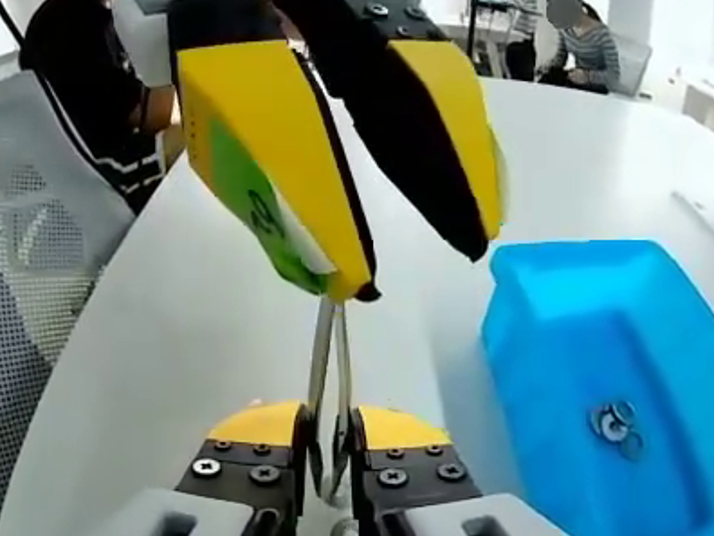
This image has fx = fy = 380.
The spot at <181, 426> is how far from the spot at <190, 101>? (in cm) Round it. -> 14 cm
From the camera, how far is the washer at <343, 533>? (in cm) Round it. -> 12 cm
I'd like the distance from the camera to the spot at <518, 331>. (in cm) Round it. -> 15 cm
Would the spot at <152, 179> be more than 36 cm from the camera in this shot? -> yes
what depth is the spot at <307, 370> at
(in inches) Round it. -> 7 in
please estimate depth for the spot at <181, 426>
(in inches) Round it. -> 6 in
